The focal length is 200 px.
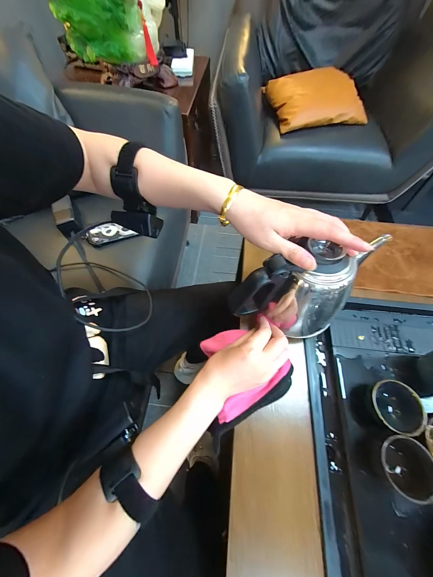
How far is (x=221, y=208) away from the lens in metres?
0.234

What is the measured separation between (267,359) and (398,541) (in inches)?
10.84

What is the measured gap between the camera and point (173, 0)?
0.888 metres

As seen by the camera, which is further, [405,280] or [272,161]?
[272,161]

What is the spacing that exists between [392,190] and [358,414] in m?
1.220

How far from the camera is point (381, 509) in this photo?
0.890 feet

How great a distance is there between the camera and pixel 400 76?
1003mm

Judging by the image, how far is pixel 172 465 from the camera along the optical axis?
0.231 m

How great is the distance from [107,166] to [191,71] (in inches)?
39.58

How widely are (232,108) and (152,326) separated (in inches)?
35.71

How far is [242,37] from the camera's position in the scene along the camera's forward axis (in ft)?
2.824

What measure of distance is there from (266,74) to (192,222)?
0.942 m

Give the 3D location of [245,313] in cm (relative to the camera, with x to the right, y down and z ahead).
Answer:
(4.4, 3.7, 30.8)

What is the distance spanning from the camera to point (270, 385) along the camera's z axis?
0.919 ft

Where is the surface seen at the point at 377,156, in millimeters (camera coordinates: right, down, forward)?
(754, -618, 951)

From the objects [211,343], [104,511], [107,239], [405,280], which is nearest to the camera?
[104,511]

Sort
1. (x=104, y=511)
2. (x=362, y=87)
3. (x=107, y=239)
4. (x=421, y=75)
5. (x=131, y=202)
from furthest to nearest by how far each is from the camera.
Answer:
(x=362, y=87)
(x=421, y=75)
(x=107, y=239)
(x=131, y=202)
(x=104, y=511)

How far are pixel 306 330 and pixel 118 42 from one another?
3.326ft

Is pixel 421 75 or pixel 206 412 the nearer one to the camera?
pixel 206 412

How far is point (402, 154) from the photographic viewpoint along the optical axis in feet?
3.099

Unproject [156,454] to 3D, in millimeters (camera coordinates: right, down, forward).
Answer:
(-66, 184, 225)

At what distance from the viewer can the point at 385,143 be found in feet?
3.071

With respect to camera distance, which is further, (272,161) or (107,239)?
(272,161)
